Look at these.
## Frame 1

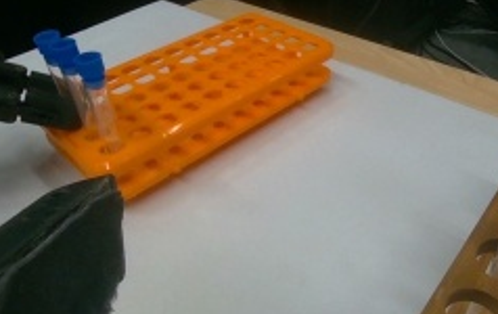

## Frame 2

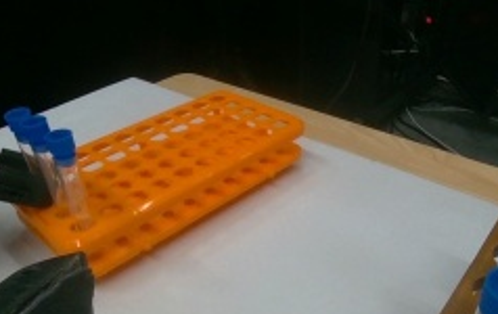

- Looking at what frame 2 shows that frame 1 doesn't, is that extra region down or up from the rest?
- up
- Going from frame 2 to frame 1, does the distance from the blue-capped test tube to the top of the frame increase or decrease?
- decrease
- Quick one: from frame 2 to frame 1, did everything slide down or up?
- up
